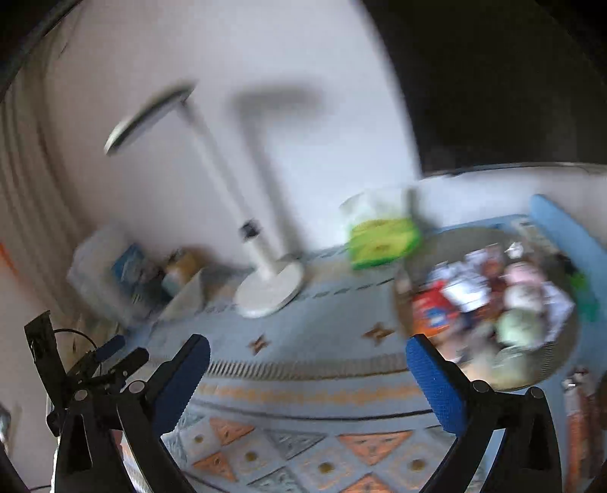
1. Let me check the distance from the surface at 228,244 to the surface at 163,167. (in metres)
0.269 metres
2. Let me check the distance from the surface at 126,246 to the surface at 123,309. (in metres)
0.195 metres
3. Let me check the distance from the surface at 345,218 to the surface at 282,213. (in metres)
0.138 metres
